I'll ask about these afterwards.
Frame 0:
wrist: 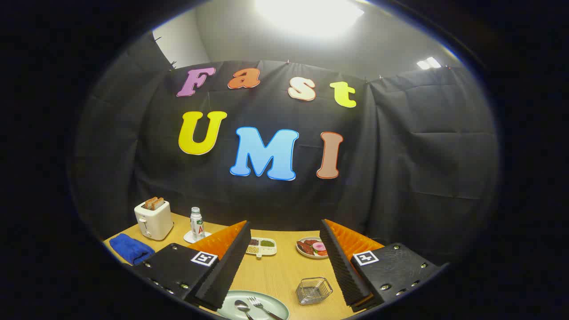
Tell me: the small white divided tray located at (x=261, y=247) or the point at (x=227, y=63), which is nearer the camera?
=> The small white divided tray located at (x=261, y=247)
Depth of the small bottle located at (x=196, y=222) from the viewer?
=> 45.6 centimetres
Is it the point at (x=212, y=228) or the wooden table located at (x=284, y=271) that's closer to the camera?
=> The wooden table located at (x=284, y=271)
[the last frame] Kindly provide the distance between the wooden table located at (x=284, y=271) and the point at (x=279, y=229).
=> 33.9 centimetres
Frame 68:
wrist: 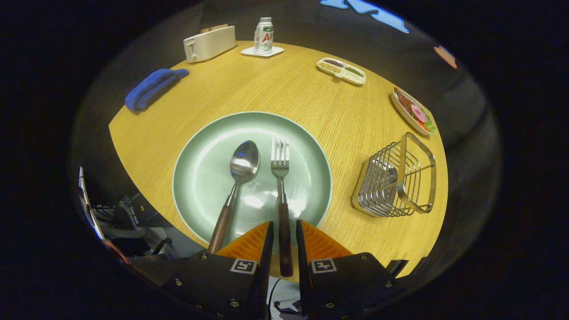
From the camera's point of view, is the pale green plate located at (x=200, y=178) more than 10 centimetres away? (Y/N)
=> Y
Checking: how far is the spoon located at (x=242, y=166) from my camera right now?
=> 18.1 centimetres
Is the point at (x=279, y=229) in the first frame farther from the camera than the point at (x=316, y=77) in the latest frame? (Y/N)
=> Y
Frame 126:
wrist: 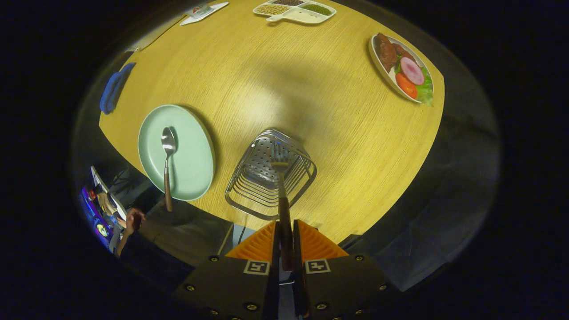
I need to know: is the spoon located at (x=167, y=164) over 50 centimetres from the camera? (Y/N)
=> N
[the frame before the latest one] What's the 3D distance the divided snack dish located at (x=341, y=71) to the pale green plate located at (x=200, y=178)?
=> 47.2 centimetres
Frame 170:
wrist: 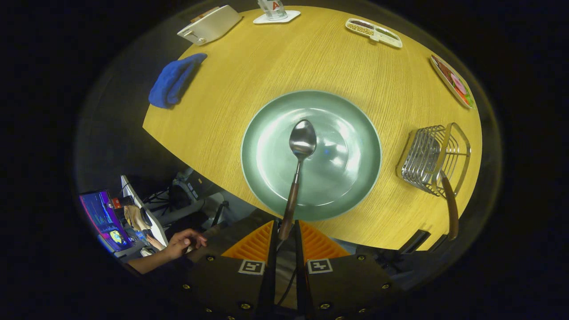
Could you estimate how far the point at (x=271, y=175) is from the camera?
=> 23.0 centimetres
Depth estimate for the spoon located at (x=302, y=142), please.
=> 20.7 centimetres
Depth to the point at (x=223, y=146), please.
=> 25.7 centimetres
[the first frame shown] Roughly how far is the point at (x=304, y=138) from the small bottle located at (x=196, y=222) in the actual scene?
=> 66.2 centimetres
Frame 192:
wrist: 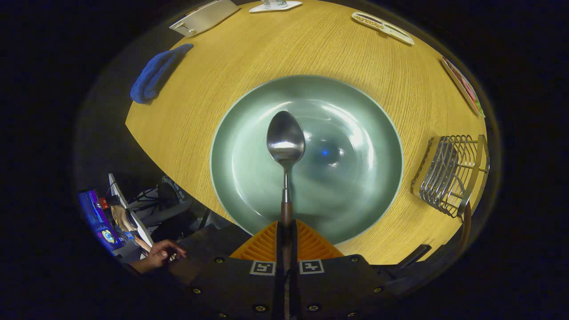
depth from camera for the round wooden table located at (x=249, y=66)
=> 15.8 centimetres
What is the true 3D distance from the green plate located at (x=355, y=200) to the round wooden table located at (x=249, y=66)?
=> 24.7 centimetres
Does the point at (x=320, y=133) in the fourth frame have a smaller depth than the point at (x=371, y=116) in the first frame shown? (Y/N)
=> Y
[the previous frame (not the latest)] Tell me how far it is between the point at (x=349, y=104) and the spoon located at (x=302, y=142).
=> 9.4 centimetres
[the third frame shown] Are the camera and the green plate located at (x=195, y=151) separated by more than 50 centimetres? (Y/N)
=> N
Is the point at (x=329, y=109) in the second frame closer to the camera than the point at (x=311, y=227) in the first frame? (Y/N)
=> Y
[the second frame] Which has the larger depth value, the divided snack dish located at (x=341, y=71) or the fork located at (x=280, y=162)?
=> The divided snack dish
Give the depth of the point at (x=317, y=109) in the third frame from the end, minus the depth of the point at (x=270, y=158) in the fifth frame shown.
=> 5.2 centimetres
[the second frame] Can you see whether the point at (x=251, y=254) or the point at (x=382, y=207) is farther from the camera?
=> The point at (x=382, y=207)
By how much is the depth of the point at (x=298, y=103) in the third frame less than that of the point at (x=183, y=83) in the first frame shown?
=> 41.3 centimetres
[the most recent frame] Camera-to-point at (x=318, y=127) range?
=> 14.7 centimetres
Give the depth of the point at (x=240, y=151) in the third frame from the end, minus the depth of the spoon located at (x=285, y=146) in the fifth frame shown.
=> 9.4 centimetres
